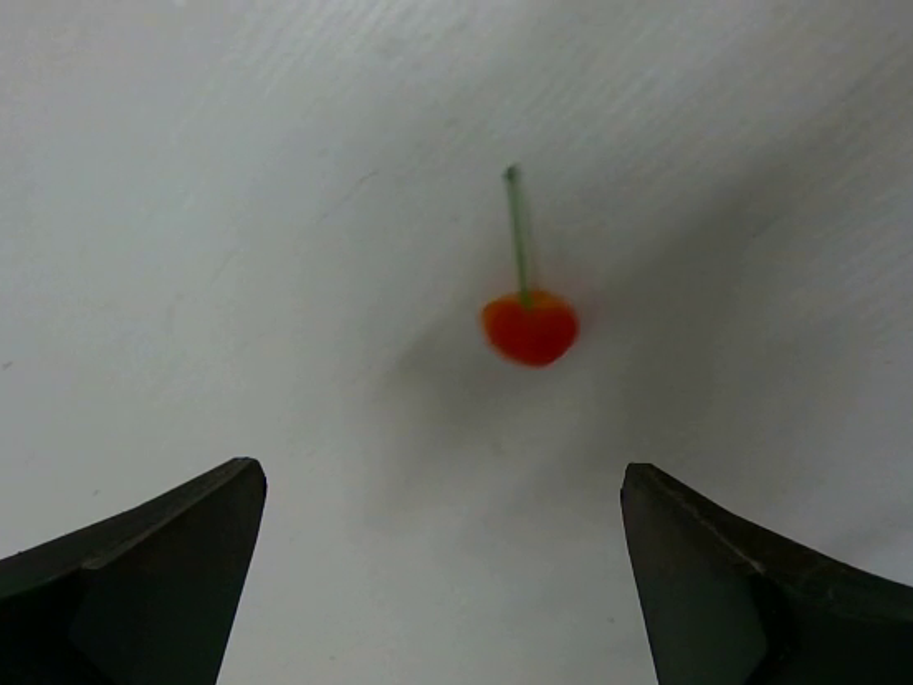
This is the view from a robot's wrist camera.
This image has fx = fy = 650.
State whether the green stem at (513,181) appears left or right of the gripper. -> Right for the green stem at (513,181).
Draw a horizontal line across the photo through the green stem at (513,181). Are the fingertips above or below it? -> In the photo, the fingertips are below the green stem at (513,181).
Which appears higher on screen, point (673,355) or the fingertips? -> In the picture, point (673,355) appears higher than the fingertips.
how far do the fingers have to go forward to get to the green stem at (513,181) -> Looks like 2.6 inches.
